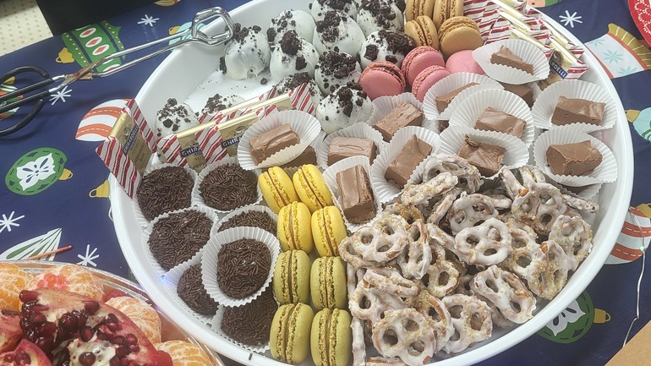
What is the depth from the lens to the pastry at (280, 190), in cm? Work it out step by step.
Opposite edges: (267, 169), (286, 205)
Actual size across the view ~ 3.1 cm
Size in the image = sqrt((286 - 267)**2 + (205 - 169)**2) = 41 px
Focal length ~ 650 px
Distance = focal length * actual size / size in the image = 650 * 3.1 / 41 = 49.1 cm
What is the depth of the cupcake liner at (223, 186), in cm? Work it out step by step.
Opposite edges: (194, 190), (259, 191)
Actual size across the view ~ 5.2 cm
Size in the image = sqrt((259 - 194)**2 + (191 - 190)**2) = 65 px
Distance = focal length * actual size / size in the image = 650 * 5.2 / 65 = 52.0 cm
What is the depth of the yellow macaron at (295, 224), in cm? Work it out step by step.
Opposite edges: (295, 201), (295, 249)
Actual size across the view ~ 3.7 cm
Size in the image = 249 - 201 = 48 px
Distance = focal length * actual size / size in the image = 650 * 3.7 / 48 = 50.1 cm
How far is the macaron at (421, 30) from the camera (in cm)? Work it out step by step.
Opposite edges: (404, 32), (438, 32)
Actual size across the view ~ 3.0 cm
Size in the image = 438 - 404 = 34 px
Distance = focal length * actual size / size in the image = 650 * 3.0 / 34 = 57.4 cm
